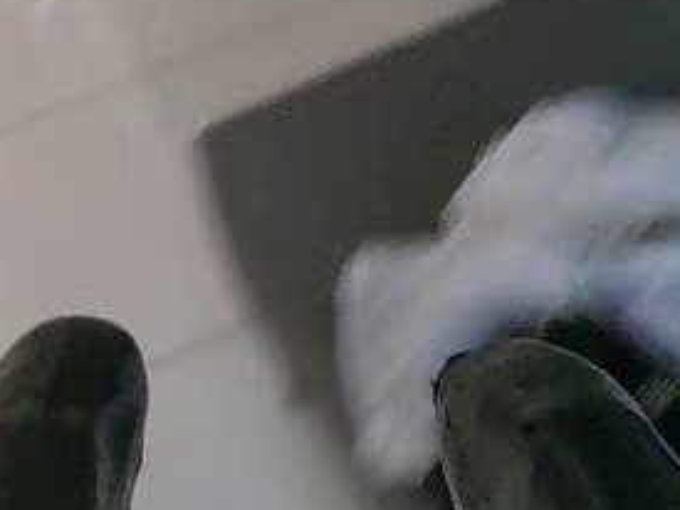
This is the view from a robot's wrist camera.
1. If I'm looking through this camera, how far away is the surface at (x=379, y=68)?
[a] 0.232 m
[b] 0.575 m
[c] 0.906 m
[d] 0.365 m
[c]
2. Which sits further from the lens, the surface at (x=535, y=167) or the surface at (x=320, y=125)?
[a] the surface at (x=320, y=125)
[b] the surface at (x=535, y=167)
[a]
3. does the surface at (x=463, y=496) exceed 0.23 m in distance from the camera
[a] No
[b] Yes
[a]
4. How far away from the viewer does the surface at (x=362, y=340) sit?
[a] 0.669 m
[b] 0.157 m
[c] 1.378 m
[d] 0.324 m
[a]
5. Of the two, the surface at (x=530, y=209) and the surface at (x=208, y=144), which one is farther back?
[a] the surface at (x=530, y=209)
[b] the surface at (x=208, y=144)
[b]
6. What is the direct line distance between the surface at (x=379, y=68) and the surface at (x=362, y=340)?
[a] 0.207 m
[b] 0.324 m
[b]
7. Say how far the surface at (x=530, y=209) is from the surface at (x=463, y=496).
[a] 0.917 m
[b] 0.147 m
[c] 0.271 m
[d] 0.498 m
[d]
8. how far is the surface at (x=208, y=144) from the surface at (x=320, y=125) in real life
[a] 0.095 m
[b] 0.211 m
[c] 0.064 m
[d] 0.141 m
[a]
